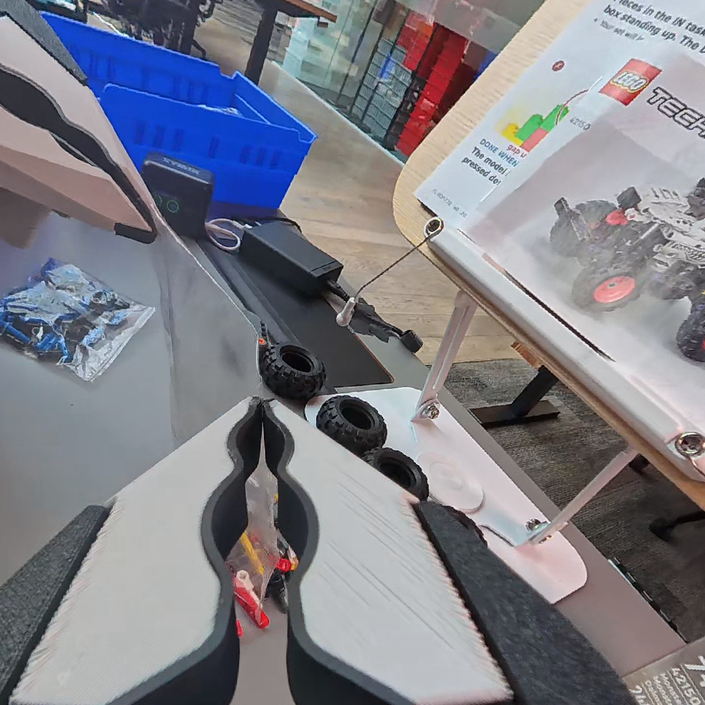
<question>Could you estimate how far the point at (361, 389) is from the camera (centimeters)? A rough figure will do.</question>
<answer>50 centimeters</answer>
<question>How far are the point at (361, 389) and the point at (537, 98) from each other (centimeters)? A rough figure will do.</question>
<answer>24 centimeters</answer>
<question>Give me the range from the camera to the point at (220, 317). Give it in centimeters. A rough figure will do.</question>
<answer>17 centimeters</answer>
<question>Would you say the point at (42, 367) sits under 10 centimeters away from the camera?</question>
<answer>no</answer>
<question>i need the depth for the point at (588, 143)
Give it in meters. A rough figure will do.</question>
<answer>0.35 meters</answer>
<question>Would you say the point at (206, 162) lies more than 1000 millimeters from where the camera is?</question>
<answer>no</answer>
